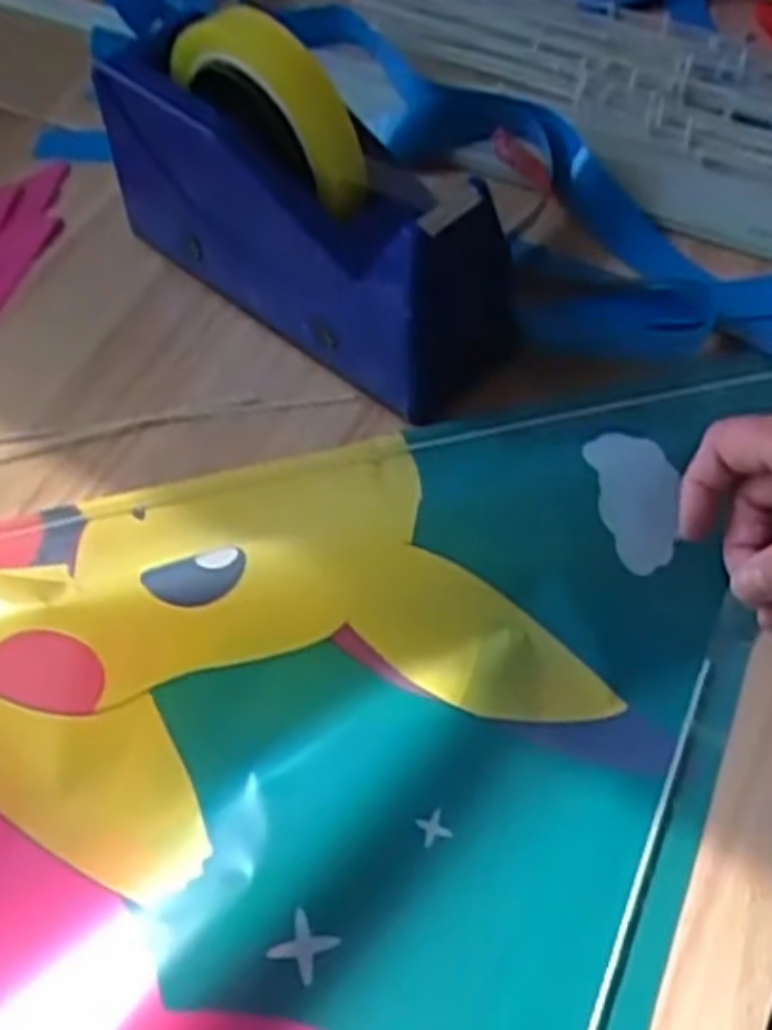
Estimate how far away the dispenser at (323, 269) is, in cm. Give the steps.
Edge pixels: (94, 64), (512, 348)
Physical size ≈ 22.7 cm
Size in the image = √((512 - 94)² + (348 - 64)²) = 505 px
Focal length ≈ 1130 px
Depth = focal length × physical size / size in the image = 1130 × 22.7 / 505 = 50.8 cm
